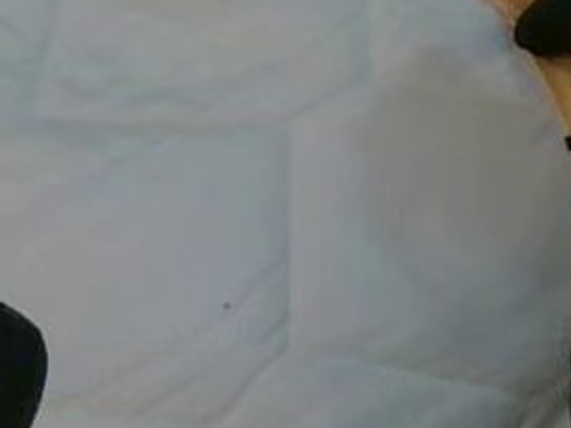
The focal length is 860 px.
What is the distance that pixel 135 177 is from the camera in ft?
0.894

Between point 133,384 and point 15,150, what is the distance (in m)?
0.096

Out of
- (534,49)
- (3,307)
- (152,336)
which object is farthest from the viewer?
(534,49)

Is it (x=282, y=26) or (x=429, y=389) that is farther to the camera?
(x=282, y=26)

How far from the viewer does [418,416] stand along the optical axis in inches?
9.65

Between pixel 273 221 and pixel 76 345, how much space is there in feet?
0.229

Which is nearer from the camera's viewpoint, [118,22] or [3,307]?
[3,307]

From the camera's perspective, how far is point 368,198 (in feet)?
0.881

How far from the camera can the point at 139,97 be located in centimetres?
29.2

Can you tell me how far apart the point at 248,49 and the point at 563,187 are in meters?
0.114

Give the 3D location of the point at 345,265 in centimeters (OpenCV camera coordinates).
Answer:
(1.8, 1.6, 25.7)

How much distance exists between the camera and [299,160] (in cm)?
27.5

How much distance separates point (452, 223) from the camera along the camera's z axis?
0.878 ft

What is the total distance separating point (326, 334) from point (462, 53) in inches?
4.38

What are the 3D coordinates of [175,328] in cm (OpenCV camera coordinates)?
(-3.2, 3.3, 24.3)

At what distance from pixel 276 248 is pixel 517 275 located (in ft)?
0.245

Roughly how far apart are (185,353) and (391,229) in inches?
2.90

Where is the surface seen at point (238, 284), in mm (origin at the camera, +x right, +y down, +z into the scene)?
(-14, 21, 251)

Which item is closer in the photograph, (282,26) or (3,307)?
(3,307)

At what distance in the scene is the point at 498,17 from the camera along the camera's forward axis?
30.2 cm

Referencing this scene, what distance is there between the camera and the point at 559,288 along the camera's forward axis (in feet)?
0.886

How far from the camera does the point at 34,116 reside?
0.953 feet

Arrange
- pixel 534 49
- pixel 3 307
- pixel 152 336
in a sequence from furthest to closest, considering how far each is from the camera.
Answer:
pixel 534 49 → pixel 152 336 → pixel 3 307
